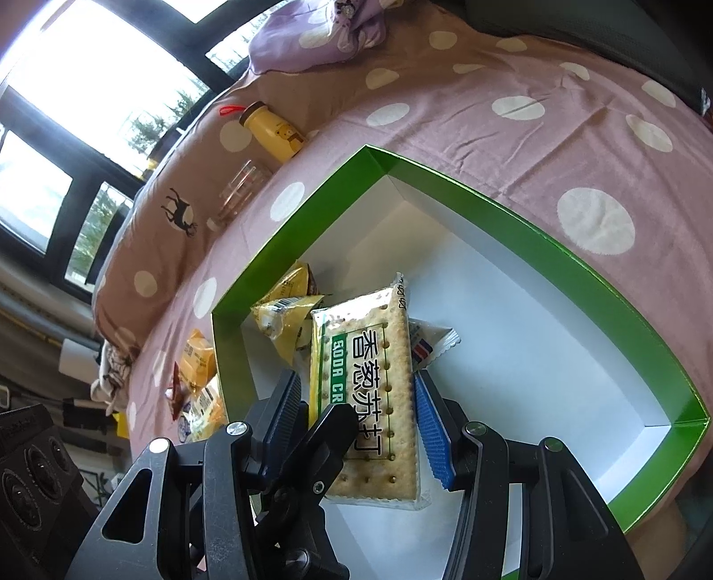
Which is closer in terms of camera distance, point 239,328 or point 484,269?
point 484,269

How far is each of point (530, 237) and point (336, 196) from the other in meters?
0.16

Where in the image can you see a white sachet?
(428, 343)

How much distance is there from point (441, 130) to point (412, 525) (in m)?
0.38

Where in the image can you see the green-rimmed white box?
(535,231)

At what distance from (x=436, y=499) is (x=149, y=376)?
59.8 cm

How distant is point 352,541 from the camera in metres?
0.15

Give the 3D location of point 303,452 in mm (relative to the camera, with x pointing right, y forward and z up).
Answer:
(-19, 90, -54)

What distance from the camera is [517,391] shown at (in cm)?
13.8

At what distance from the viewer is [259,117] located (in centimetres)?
41.1

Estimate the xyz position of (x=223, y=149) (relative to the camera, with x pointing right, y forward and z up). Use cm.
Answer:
(-26.9, 45.6, 32.0)

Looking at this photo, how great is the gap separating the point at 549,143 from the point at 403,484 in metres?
0.31

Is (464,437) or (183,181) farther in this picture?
(183,181)

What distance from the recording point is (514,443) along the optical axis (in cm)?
7.1

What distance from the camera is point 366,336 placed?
12.9cm

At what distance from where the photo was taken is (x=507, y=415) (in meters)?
0.14

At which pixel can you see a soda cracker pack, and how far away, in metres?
[374, 379], 0.119 metres

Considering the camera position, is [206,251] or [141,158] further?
[141,158]

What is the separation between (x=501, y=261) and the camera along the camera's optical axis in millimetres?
160

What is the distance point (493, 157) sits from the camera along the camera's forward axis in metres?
0.22
